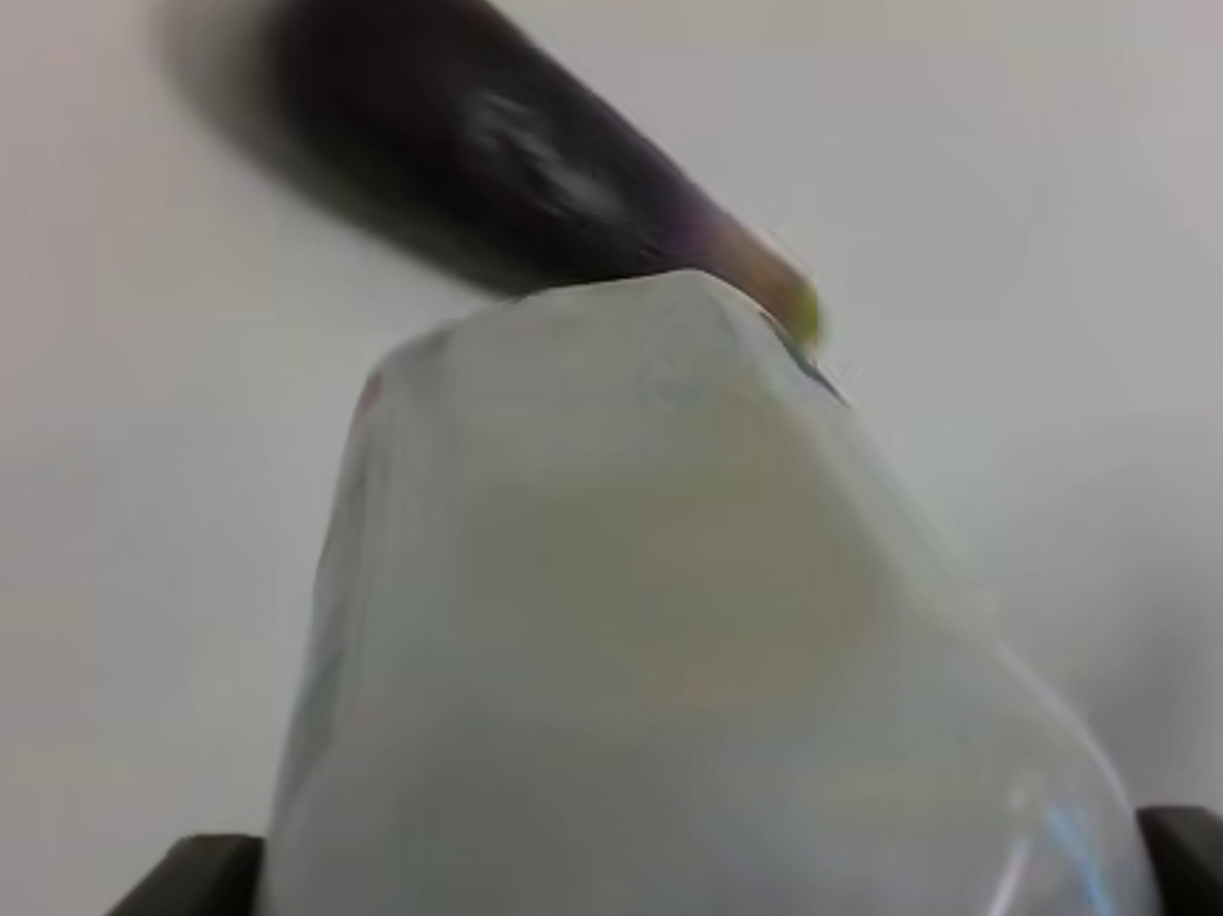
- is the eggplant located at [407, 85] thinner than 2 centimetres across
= no
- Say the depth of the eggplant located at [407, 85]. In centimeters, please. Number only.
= 33.7
